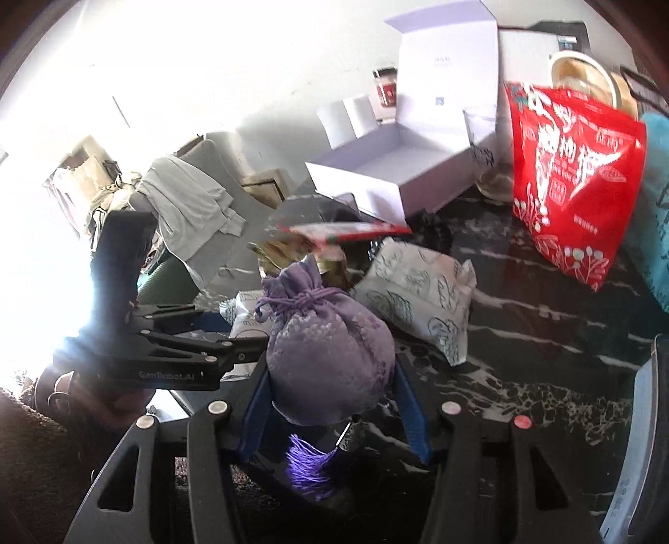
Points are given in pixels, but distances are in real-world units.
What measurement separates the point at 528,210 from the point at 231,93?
1085mm

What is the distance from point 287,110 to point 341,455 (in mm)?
966

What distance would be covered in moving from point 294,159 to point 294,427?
0.970 m

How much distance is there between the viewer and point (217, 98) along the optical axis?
80.0cm

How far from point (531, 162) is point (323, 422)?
0.273 meters

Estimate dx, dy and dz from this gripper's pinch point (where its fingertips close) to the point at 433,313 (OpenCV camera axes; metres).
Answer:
(0.066, -0.022, 0.033)

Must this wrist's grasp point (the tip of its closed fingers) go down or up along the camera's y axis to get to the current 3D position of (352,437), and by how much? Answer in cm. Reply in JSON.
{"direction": "down", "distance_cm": 6.8}

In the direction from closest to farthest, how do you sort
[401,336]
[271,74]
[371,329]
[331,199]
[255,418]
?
[255,418] → [371,329] → [401,336] → [331,199] → [271,74]

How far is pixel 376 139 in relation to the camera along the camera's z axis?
1.438 ft

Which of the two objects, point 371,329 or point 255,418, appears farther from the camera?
point 371,329

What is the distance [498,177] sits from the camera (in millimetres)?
242

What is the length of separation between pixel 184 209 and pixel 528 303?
104.1 cm

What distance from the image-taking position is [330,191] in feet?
1.293

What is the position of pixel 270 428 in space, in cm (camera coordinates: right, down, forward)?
(-5.1, 11.3, 18.7)

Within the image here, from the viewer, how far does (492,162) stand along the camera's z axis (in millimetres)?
229

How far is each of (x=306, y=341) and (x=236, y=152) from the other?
1223 millimetres

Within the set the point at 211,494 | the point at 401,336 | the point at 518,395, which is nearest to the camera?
the point at 211,494

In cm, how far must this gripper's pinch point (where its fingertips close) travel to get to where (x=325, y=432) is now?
8.1

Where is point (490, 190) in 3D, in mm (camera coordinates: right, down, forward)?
(203, -129, 270)

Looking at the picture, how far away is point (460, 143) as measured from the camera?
0.350m

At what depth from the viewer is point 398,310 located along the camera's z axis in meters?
0.171

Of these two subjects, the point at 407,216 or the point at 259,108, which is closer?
the point at 407,216

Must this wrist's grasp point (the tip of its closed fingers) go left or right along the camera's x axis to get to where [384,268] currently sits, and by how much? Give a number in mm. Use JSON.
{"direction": "right", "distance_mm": 36}

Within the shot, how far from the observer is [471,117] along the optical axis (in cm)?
20.6

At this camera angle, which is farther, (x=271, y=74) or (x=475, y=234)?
(x=271, y=74)

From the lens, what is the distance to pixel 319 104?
67.3 centimetres

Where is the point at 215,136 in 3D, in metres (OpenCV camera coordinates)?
(-0.569, -0.745, 0.994)
